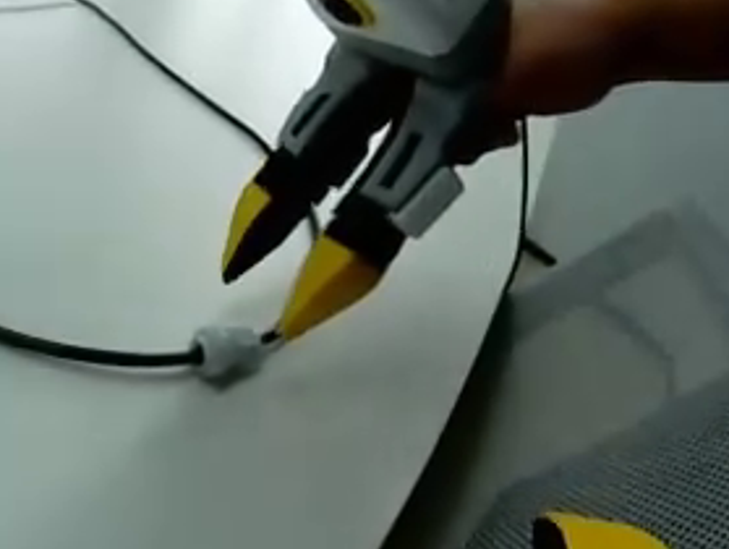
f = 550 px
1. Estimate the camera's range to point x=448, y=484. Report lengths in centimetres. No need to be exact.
Depth: 28 centimetres.
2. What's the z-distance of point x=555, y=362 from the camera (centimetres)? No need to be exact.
It's 36 centimetres away.
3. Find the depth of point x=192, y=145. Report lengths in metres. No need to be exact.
0.40 metres.
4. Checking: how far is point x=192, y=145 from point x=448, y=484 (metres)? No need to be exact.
Approximately 0.30 metres.
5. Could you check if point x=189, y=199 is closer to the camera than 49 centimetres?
Yes.
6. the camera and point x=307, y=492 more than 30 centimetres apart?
No.
